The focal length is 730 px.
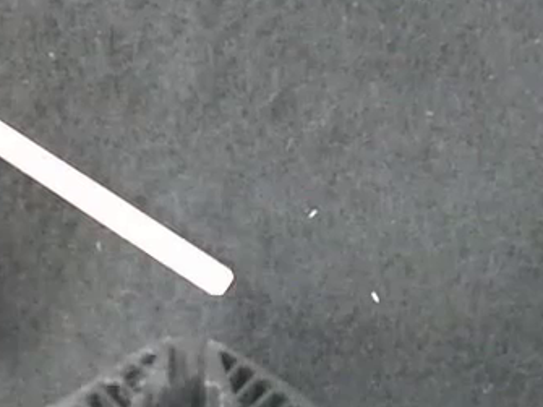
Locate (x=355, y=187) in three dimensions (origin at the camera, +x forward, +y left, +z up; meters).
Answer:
(0.148, -0.017, 0.003)

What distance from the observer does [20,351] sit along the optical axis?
144 mm

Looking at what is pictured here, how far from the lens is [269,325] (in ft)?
0.477

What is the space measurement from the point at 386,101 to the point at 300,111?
17mm

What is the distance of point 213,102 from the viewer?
0.148 meters

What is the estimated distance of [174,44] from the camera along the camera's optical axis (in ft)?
0.488

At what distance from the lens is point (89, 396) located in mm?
110

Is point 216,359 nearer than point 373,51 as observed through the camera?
Yes

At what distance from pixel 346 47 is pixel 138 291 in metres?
0.064

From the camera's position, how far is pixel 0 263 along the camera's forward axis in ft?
0.477

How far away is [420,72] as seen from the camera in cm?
14.9

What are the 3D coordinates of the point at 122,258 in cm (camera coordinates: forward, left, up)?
(14.5, 3.0, -1.1)

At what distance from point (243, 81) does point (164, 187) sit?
2.6 cm

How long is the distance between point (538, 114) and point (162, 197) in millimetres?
75

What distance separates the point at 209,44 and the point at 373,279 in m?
0.057

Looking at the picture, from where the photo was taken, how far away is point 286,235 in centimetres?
14.7

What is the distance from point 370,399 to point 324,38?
7.2 cm

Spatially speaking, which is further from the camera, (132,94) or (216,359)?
(132,94)

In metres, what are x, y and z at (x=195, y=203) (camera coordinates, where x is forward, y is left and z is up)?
(0.146, 0.015, 0.000)

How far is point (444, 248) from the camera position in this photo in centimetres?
14.8
